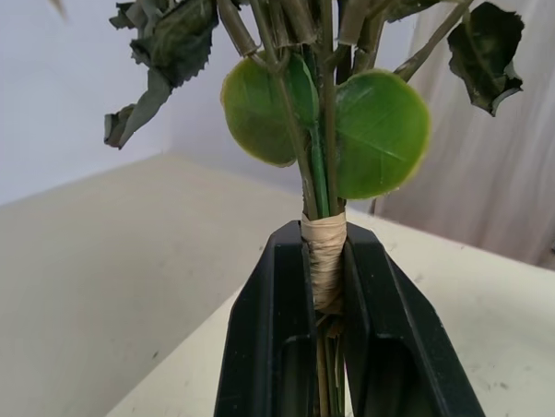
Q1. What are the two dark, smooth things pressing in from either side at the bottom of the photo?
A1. They are the black fingers of a gripper.

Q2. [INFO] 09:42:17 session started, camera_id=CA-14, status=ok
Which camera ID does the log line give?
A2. The log line gives the camera ID as CA-14.

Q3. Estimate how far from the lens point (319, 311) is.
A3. 8.3cm

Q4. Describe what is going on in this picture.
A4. A black gripper is holding a bunch of plant stems at a spot wrapped in a pale beige binding. Some of the leaves are green and smooth, while others are dark and shriveled. Behind it are a pale speckled surface, a light wall and a hanging curtain-like cloth.

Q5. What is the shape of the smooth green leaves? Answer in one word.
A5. Round

